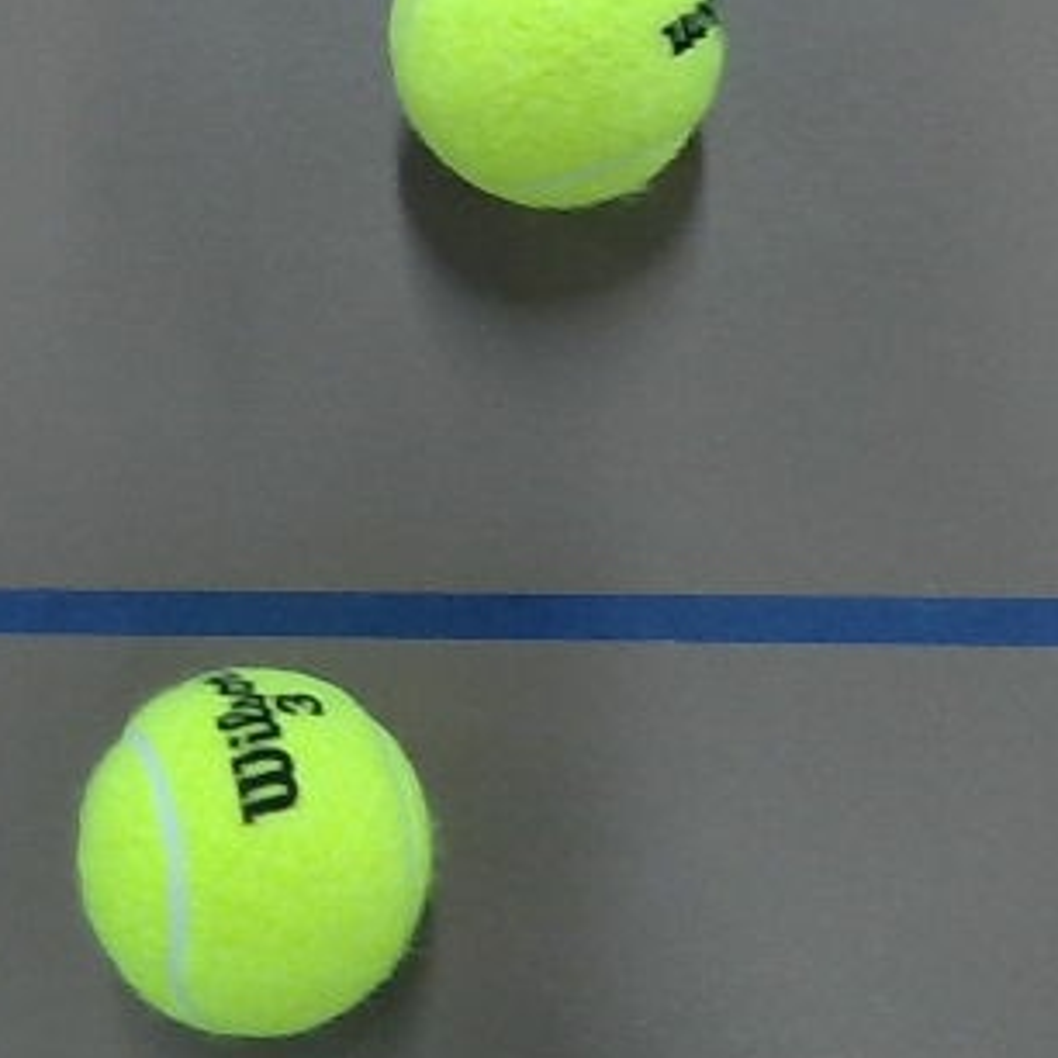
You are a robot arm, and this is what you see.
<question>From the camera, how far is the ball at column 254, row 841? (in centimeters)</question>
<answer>28.8 centimeters</answer>
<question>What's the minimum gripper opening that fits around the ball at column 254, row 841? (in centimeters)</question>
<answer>6.7 centimeters</answer>
